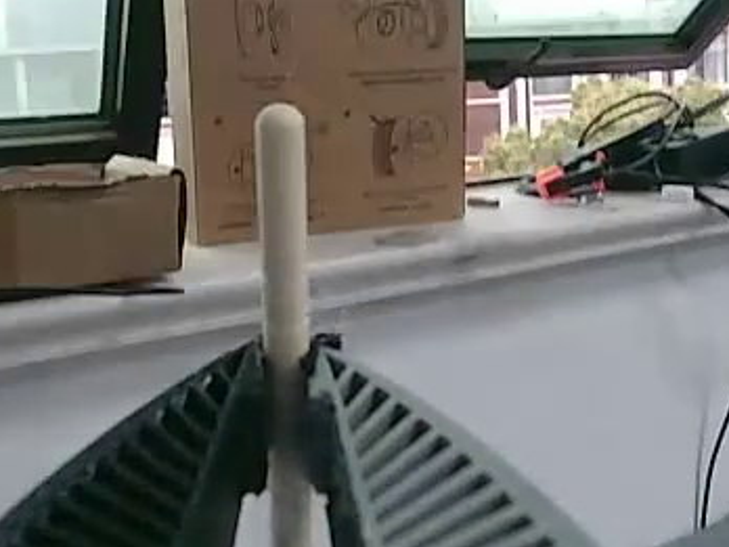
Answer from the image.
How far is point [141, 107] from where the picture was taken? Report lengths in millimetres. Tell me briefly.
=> From where the picture was taken, point [141, 107] is about 786 mm away.
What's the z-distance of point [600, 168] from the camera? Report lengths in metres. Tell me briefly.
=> The camera is separated from point [600, 168] by 0.760 m.
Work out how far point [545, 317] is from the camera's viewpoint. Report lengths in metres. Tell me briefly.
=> The distance from the camera to point [545, 317] is 0.662 m.
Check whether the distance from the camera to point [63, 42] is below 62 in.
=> Yes
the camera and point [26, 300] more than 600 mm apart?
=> No
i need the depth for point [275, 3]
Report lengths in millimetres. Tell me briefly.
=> Measured from the camera, point [275, 3] is 554 mm away.
